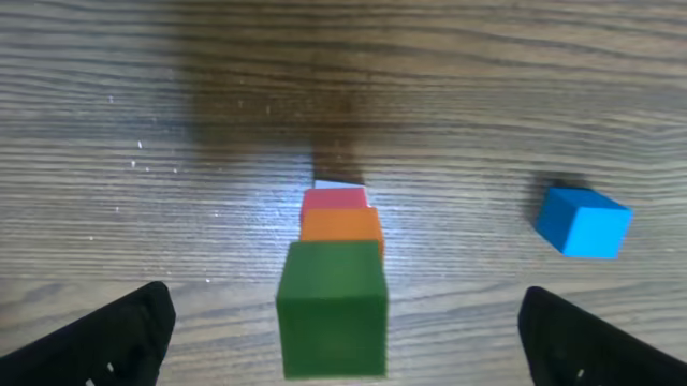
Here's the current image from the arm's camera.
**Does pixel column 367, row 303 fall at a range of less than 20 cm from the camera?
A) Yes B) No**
A

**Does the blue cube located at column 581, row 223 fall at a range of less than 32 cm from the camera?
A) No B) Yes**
B

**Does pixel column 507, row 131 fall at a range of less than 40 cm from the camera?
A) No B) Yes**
B

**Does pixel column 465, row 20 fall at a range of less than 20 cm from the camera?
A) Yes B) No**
A

